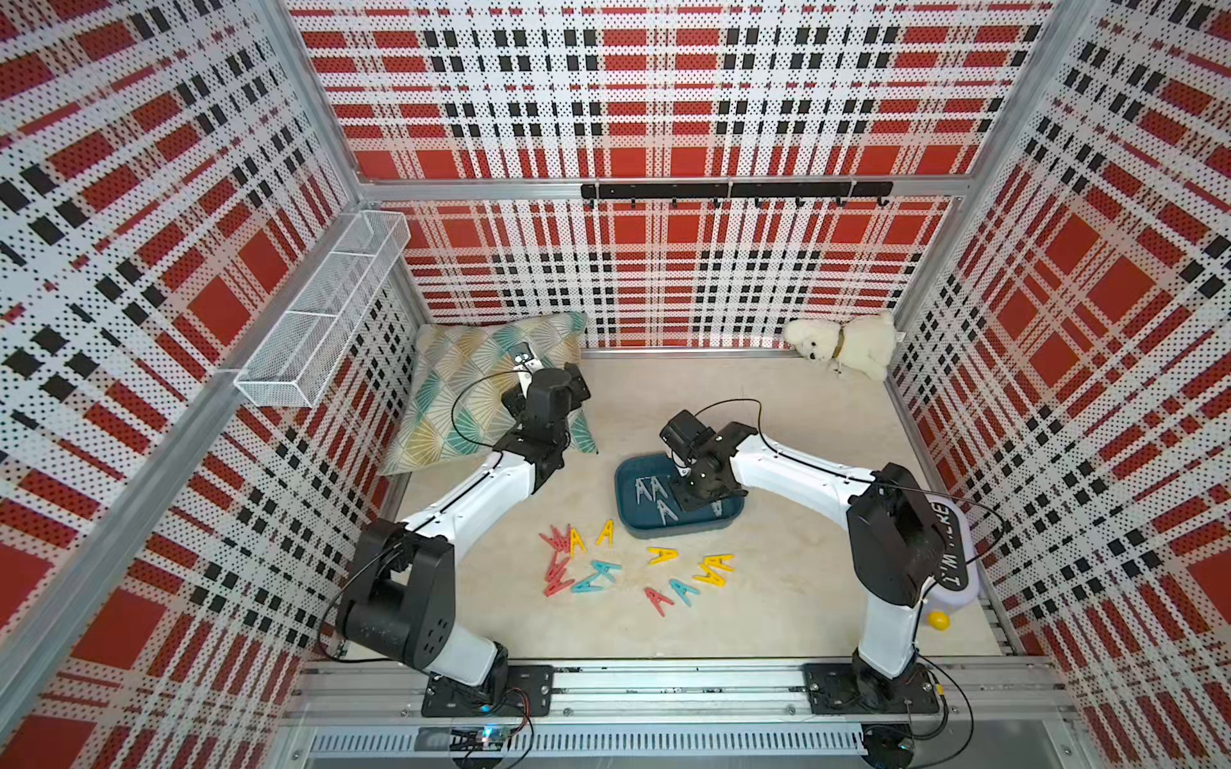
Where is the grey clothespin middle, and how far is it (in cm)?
(665, 511), 94.4 cm
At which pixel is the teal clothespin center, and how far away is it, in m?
(681, 589), 0.849 m
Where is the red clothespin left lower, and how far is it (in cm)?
(554, 584), 85.5 cm
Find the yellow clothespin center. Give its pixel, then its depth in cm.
(663, 554), 89.0 cm
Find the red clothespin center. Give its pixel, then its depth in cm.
(655, 596), 84.2 cm
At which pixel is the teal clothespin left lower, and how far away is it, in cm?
(585, 586), 85.3 cm
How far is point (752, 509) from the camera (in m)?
0.942
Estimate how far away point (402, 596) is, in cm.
46.4
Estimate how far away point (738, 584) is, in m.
0.863
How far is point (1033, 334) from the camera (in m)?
0.807
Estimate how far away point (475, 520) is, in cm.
51.5
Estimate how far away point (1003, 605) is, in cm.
88.2
